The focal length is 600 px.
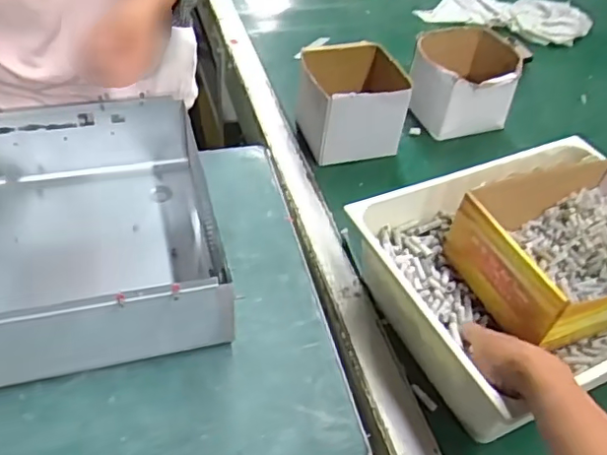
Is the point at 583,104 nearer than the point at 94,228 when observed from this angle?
No

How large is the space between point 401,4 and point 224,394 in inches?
40.52

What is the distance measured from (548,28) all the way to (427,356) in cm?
87.7

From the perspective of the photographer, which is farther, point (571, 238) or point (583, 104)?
point (583, 104)

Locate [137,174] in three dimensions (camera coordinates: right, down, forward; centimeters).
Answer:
(-23.1, -7.3, 83.5)

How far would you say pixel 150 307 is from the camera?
1.812 feet

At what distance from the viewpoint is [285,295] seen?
2.307 feet

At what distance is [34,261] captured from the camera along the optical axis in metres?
0.728

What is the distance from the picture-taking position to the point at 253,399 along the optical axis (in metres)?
0.605

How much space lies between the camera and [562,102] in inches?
44.96

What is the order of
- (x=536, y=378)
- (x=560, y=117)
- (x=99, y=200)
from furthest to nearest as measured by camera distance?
(x=560, y=117), (x=99, y=200), (x=536, y=378)

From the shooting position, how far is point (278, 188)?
83.5 centimetres

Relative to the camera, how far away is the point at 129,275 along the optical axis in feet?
2.342

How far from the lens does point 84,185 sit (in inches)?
32.18

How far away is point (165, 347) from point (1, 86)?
0.433 metres

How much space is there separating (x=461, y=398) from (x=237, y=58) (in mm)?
742

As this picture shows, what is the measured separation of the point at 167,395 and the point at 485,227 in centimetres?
37.2

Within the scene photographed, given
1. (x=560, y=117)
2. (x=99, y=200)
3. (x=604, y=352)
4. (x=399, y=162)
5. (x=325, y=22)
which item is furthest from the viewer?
(x=325, y=22)

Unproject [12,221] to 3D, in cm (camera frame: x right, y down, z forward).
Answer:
(-37.0, -0.8, 76.3)

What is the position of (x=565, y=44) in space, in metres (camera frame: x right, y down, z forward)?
(0.540, -0.377, 1.238)

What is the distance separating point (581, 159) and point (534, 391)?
1.219 ft

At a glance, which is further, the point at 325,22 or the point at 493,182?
the point at 325,22

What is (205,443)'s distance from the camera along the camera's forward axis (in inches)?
22.49
